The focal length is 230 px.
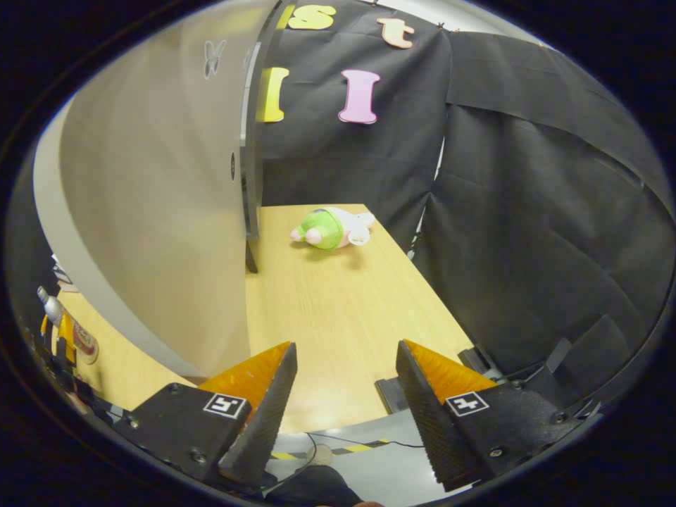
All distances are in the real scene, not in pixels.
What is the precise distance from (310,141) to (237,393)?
85.5 centimetres

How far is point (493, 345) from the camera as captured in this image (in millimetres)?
792

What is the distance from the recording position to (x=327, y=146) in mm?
761

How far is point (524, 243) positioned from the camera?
0.631 metres

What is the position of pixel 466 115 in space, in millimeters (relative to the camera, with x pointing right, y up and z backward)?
(535, 663, -658)

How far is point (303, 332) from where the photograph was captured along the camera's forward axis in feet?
1.262

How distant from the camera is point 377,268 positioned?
53.8 centimetres

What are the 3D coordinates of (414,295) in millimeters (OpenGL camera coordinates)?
(169, -105, -471)

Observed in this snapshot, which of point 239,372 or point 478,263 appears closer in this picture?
point 239,372

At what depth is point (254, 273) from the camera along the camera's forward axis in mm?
504

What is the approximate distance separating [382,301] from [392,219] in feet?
2.181

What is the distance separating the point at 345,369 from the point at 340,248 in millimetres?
354

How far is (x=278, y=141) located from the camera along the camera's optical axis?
2.316 feet

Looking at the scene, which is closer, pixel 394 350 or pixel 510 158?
pixel 394 350

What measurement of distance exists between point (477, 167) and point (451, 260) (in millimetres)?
504

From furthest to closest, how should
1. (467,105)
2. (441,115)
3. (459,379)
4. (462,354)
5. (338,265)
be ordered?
1. (441,115)
2. (467,105)
3. (338,265)
4. (462,354)
5. (459,379)

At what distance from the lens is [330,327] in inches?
15.61

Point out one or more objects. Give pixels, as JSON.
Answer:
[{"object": "door", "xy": [158, 204]}]
